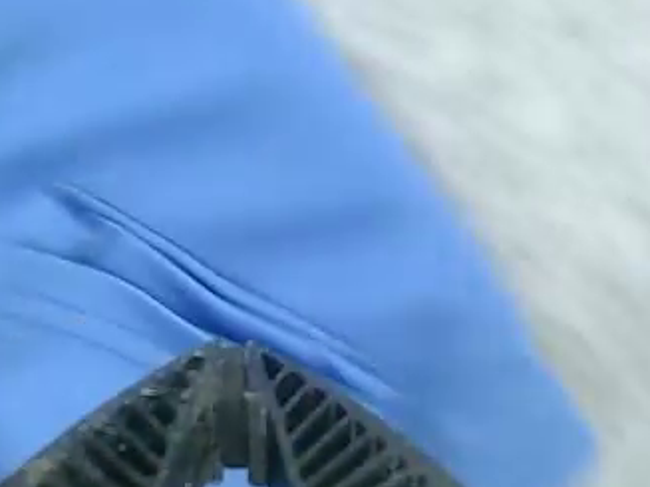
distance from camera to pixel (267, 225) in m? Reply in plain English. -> The depth of pixel (267, 225) is 0.216 m.
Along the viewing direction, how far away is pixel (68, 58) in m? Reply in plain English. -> The z-distance from the camera to pixel (68, 58) is 0.200 m.
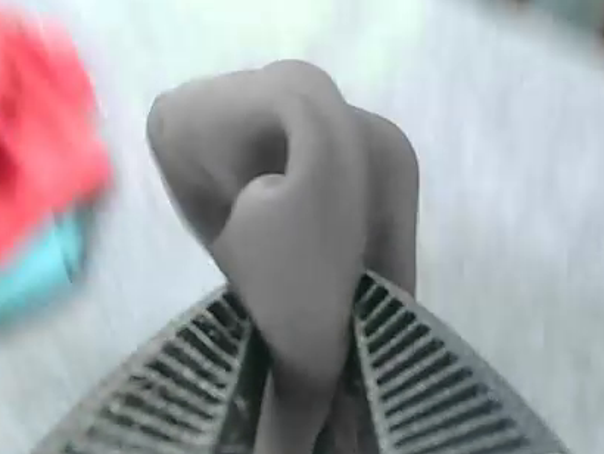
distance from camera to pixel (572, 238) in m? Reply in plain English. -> The depth of pixel (572, 238) is 0.317 m.
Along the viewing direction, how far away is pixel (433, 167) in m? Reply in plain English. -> The z-distance from the camera to pixel (433, 167) is 0.340 m.
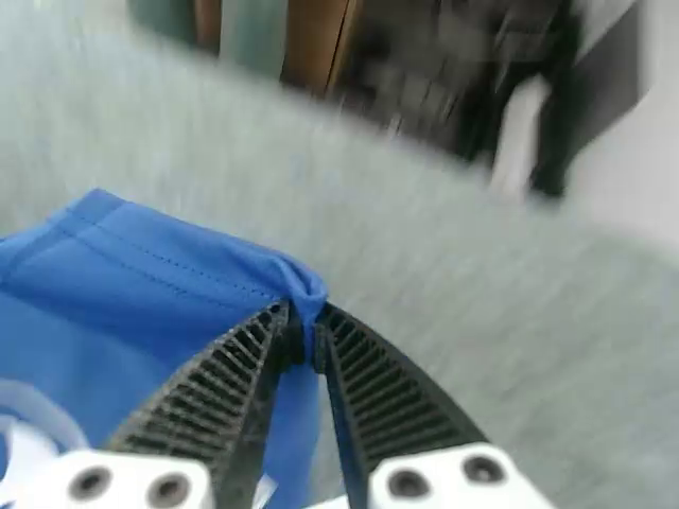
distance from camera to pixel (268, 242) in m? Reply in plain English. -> The depth of pixel (268, 242) is 0.291 m.
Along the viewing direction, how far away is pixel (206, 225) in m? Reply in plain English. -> The z-distance from the camera to pixel (206, 225) is 0.288 m.
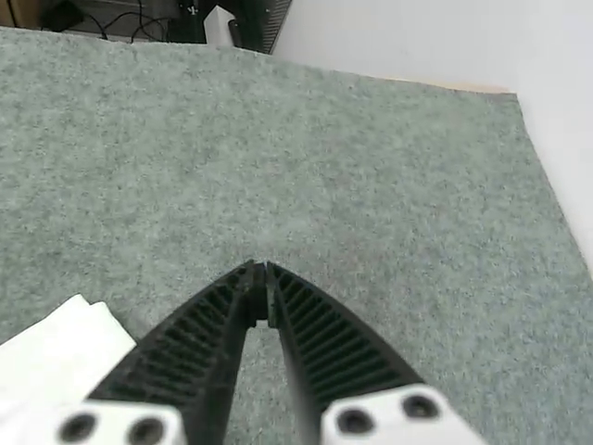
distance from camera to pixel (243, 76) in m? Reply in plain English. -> The depth of pixel (243, 76) is 0.322 m.
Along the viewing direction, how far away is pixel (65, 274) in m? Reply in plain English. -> The z-distance from the camera to pixel (65, 274) is 0.228 m.
